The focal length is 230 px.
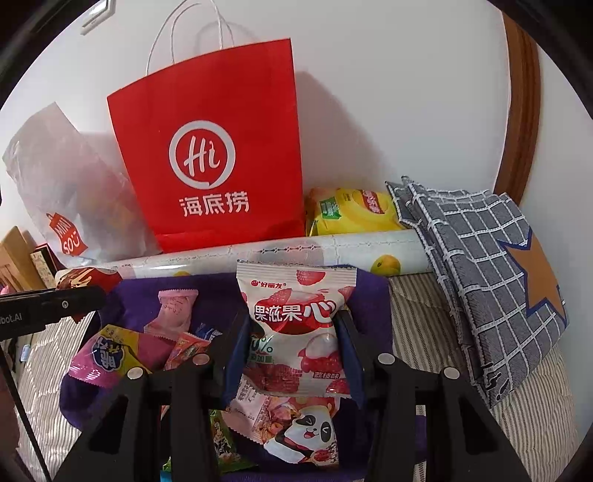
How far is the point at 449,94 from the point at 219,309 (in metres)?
0.489

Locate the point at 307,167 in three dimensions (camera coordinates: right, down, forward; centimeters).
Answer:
(2.6, -14.7, 35.6)

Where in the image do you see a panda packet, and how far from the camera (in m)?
(308, 434), 0.109 m

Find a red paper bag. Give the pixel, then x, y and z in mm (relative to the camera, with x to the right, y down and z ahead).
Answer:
[219, 148], at (-80, -118, 221)

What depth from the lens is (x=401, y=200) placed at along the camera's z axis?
327 mm

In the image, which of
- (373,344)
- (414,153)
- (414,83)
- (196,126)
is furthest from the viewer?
(414,153)

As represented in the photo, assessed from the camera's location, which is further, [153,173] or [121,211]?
[121,211]

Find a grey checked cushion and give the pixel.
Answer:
(489, 282)

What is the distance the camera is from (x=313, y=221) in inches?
12.01

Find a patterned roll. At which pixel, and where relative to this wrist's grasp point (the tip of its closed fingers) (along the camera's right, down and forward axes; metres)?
(334, 252), offset (0.047, -0.041, 0.128)

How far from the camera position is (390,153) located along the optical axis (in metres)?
0.333

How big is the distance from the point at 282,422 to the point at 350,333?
85 mm

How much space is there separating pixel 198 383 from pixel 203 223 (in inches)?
10.09

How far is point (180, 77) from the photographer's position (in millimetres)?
160

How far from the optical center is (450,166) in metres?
0.335

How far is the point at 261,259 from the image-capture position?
257 millimetres

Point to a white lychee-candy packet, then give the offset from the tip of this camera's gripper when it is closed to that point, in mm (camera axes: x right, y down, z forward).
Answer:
[297,315], offset (1, -9, -24)

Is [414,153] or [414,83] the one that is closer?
[414,83]

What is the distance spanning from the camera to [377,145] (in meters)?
0.325

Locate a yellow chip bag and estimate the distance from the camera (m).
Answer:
(352, 211), 0.314 m

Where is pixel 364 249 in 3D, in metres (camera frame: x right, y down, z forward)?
(0.085, -0.009, 0.259)

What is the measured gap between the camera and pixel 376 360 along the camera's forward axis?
75 mm

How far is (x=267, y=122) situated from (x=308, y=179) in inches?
6.91
